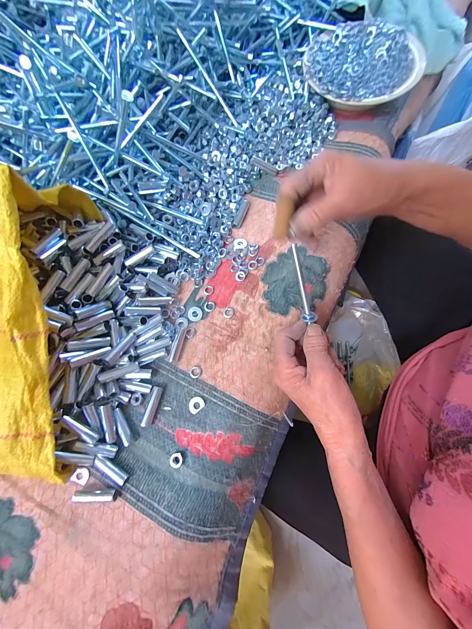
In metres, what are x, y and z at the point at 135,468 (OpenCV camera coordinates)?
(-0.106, 0.163, 0.260)

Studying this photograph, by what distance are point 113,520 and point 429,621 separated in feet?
0.903

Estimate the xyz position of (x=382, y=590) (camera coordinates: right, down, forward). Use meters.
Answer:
(0.119, 0.223, 0.198)

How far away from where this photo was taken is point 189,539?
23.9cm

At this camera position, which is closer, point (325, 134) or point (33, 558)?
point (33, 558)

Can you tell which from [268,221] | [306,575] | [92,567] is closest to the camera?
[92,567]

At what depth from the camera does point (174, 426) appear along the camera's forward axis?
0.274 metres

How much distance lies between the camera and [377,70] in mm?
359

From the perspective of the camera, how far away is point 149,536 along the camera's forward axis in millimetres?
236

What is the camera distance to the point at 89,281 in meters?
0.288

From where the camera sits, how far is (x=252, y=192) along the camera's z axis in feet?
1.214

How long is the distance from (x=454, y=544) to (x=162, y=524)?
9.39 inches

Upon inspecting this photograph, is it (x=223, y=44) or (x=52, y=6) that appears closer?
(x=223, y=44)

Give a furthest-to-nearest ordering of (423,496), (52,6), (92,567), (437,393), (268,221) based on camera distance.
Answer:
(52,6), (268,221), (437,393), (92,567), (423,496)

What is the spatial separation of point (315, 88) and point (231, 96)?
5.03 inches

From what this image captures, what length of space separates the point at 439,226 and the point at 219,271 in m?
0.257

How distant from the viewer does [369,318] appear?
58.0 centimetres

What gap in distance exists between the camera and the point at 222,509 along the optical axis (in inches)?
10.27

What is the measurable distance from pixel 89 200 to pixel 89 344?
177 millimetres

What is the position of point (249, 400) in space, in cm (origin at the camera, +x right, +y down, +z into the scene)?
(1.5, 9.8, 27.9)

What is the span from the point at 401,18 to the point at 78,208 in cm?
62.3

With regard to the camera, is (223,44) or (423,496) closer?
(423,496)

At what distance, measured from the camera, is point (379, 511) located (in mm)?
208
